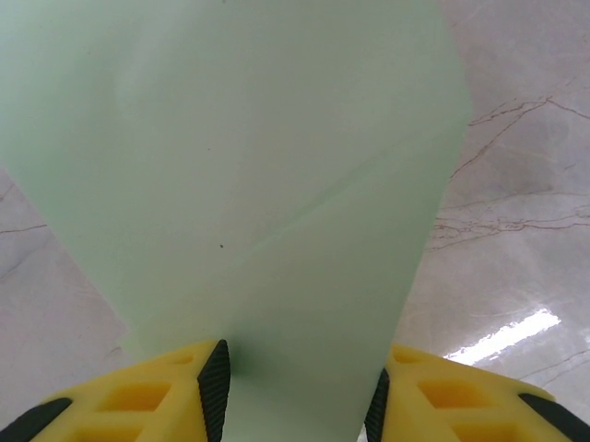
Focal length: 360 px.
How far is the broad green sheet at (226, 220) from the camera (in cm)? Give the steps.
Physical span ≈ 13.0 cm
Edge pixels: (47, 220), (431, 220)
Apparent span = 431 - 47 = 384 px
Distance from the camera = focal length · physical span / apparent span = 360 · 13.0 / 384 = 12.2 cm
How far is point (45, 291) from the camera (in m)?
0.127
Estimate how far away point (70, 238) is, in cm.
12.6
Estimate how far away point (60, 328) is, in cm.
12.6
